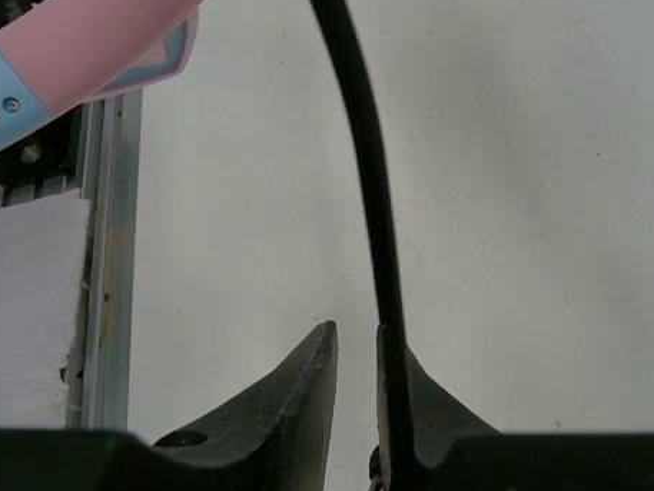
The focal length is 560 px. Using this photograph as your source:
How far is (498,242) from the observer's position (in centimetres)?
36.6

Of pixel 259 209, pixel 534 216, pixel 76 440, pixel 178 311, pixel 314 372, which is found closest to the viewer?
pixel 76 440

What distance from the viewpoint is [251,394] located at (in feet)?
0.318

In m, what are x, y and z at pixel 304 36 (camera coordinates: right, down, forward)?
(-0.020, -0.190, 0.524)

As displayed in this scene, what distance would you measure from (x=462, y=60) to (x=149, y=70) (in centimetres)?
31.6

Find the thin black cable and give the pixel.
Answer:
[372, 168]

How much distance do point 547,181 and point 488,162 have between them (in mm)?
44

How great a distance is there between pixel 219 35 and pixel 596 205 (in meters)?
0.384

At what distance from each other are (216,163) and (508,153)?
231 millimetres

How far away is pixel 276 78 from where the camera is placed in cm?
50.5

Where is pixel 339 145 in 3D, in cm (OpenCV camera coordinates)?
(1.1, -7.8, 44.5)

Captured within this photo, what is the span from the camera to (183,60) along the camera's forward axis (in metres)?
0.213

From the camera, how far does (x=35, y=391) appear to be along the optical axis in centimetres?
40.2

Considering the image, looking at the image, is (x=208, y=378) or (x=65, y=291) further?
(x=65, y=291)

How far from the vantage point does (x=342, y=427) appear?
33.2 cm

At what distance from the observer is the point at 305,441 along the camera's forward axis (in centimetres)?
8.7

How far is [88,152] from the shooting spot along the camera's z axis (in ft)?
1.705

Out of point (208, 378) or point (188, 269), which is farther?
point (188, 269)
